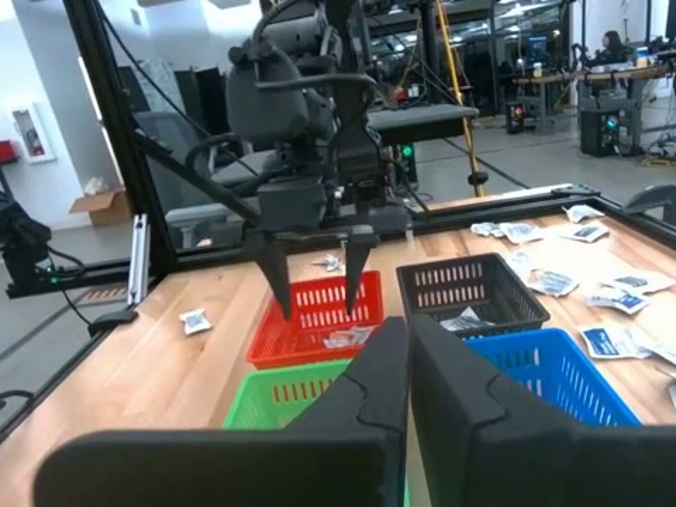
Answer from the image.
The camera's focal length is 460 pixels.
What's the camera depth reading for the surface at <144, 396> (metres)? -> 0.46
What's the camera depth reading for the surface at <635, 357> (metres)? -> 0.37
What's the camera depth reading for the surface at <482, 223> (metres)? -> 0.75
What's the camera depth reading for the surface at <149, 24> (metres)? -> 3.19
